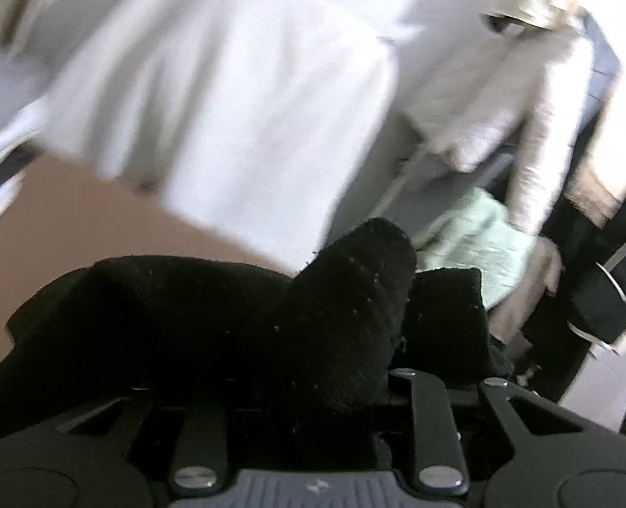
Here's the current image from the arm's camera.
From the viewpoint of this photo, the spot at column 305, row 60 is 0.903 m away.
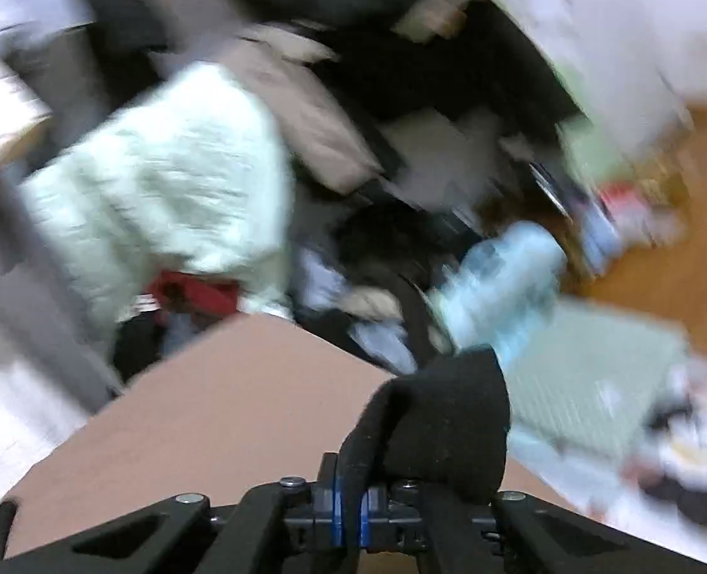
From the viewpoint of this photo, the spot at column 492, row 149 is 1.305 m away.
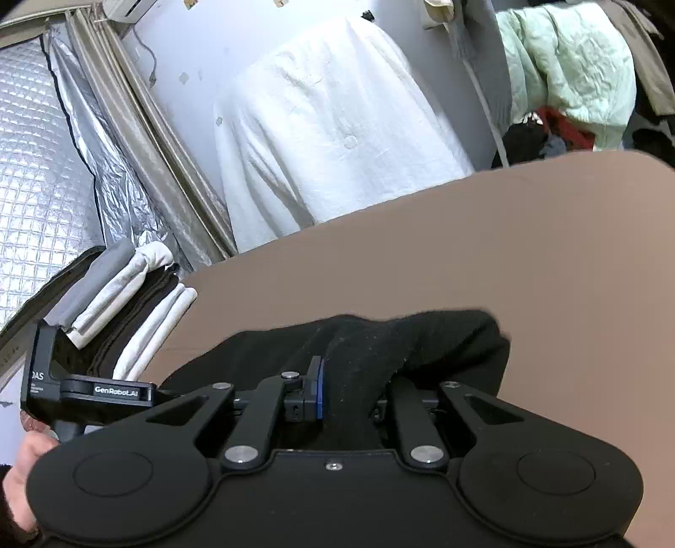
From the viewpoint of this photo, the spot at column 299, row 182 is 0.862 m away.
